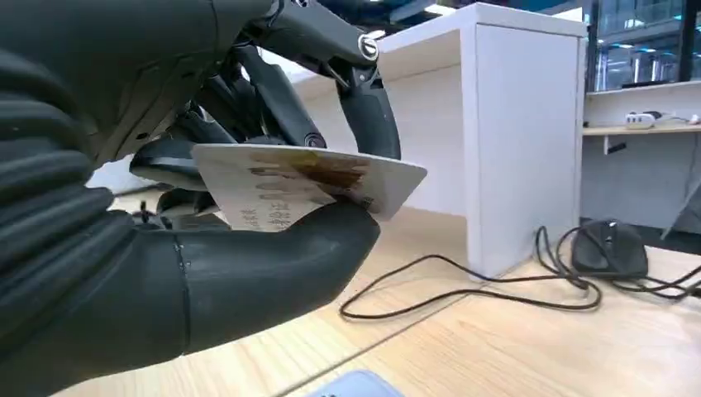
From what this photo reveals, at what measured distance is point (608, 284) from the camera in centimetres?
28.3

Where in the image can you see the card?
(306, 186)
